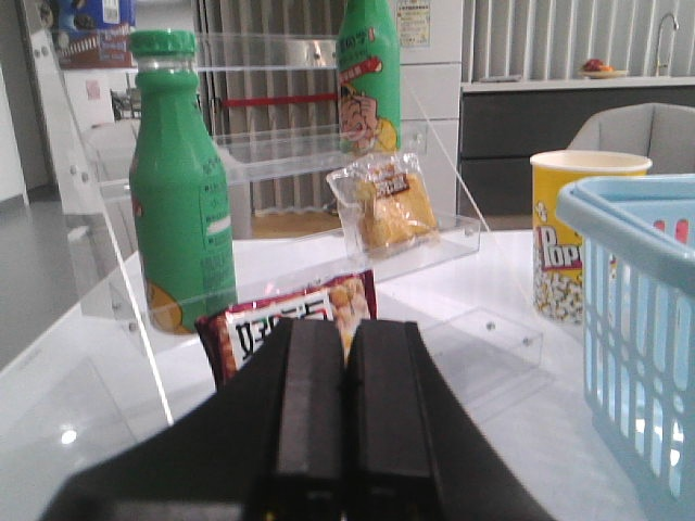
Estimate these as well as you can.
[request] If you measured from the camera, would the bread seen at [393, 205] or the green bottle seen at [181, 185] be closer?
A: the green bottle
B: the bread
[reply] A
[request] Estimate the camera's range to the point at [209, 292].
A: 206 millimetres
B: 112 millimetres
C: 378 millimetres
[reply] C
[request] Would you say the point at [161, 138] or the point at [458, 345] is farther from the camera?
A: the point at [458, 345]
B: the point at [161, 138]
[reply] A
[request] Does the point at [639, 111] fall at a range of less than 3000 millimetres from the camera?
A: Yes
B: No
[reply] A
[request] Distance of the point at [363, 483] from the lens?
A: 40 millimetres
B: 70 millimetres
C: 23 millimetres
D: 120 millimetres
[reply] B
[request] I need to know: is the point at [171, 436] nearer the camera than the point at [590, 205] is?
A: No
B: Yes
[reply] B
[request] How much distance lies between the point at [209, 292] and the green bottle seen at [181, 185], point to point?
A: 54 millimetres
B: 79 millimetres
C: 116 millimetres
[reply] B
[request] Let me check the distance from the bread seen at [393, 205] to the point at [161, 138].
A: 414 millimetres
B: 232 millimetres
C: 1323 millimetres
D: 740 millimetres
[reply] B
